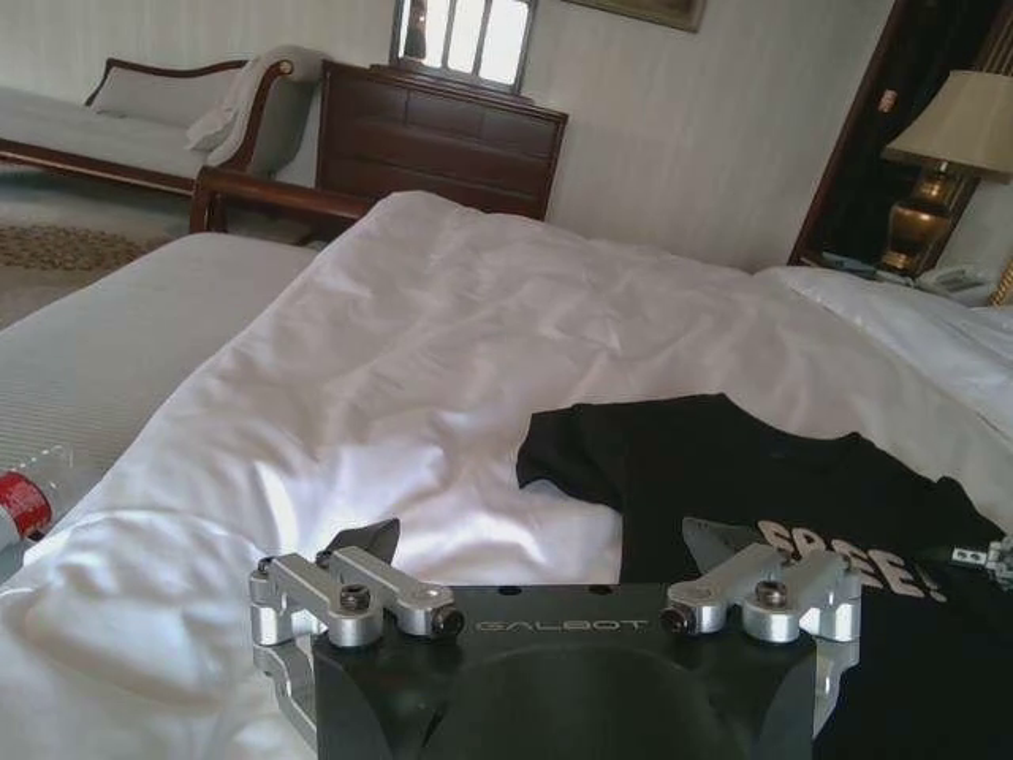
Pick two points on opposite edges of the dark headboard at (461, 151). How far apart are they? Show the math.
Actual span ≈ 113.3 cm
Edge pixels: (322, 121), (554, 171)
Span in pixels = √((554 - 322)² + (171 - 121)²) = 237 px
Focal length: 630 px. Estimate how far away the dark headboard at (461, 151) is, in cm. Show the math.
Depth = focal length × actual span / span in pixels = 630 × 113.3 / 237 = 301.2 cm
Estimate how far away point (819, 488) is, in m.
0.671
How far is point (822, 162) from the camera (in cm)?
353.0
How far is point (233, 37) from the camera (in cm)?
316.4
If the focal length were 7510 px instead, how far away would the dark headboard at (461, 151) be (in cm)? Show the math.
Depth = focal length × actual span / span in pixels = 7510 × 113.3 / 237 = 3590.2 cm
